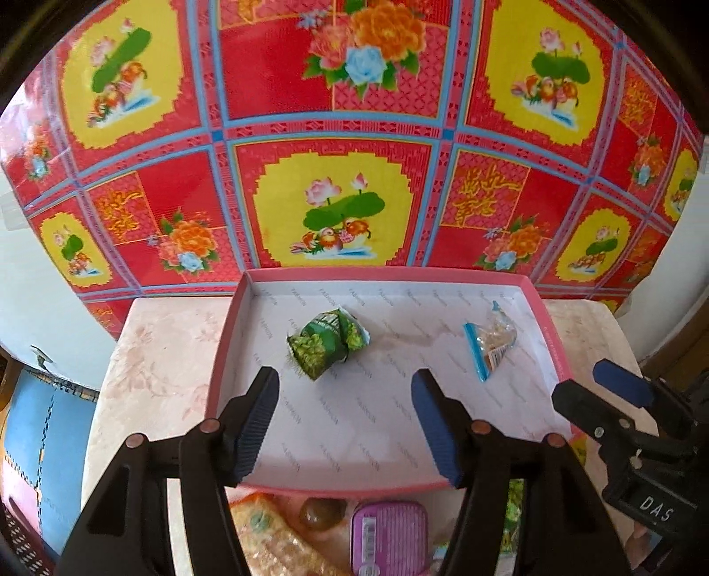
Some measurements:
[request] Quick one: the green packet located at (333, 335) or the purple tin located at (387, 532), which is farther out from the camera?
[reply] Between the purple tin located at (387, 532) and the green packet located at (333, 335), the one lying at greater depth is the green packet.
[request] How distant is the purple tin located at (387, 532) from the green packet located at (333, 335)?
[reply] Measured point to point, the green packet located at (333, 335) and the purple tin located at (387, 532) are 5.4 inches apart.
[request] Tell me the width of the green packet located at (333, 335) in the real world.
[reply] In reality, the green packet located at (333, 335) is 2.1 inches wide.
